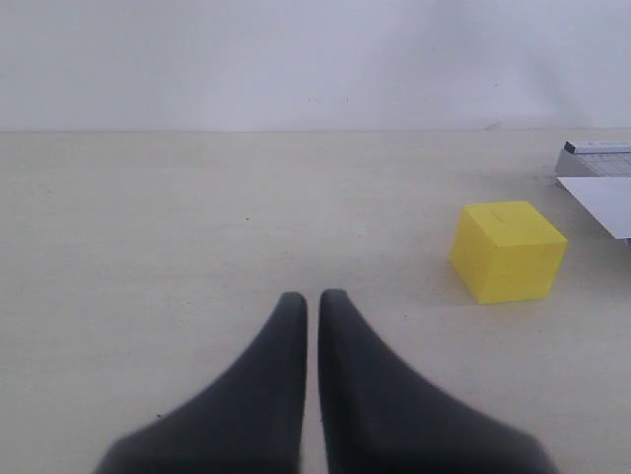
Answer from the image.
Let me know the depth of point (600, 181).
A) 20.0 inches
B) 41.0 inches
A)
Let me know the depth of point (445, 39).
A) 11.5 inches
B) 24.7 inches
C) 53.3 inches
B)
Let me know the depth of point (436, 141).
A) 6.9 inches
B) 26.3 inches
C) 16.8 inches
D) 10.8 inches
B)
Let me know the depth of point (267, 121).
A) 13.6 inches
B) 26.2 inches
B)
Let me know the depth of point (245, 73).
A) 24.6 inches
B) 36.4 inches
A)
